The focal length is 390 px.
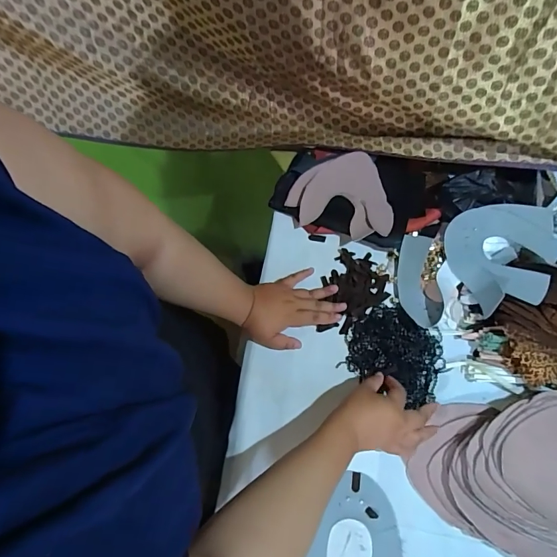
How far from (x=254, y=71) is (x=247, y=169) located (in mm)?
384

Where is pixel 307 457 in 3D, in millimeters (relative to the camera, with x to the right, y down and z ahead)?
(34, 211, 455)

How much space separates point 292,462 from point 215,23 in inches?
25.55

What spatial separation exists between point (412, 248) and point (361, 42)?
33.6cm

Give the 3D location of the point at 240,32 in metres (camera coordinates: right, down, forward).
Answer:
(-0.059, -0.383, 0.601)

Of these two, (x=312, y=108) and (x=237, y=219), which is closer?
(x=312, y=108)

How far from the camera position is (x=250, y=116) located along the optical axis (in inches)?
30.90

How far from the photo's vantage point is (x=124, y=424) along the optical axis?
0.854 ft

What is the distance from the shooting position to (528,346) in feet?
1.893

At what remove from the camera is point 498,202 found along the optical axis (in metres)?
0.645

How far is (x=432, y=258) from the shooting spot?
67.3cm

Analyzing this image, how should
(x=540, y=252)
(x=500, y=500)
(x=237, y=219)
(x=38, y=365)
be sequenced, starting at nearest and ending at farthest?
(x=38, y=365) < (x=500, y=500) < (x=540, y=252) < (x=237, y=219)

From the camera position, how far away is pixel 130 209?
376 millimetres

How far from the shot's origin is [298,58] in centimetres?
61.6

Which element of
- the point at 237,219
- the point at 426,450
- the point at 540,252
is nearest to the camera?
the point at 426,450

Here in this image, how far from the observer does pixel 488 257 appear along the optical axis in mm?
638

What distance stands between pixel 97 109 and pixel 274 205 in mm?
431

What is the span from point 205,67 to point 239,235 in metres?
0.618

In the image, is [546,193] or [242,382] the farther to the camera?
[546,193]

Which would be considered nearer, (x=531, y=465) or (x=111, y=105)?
(x=531, y=465)

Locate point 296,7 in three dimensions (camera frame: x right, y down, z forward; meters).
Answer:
(0.024, -0.377, 0.538)

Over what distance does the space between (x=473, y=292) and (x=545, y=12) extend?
0.390 metres

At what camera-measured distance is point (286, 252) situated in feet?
2.353
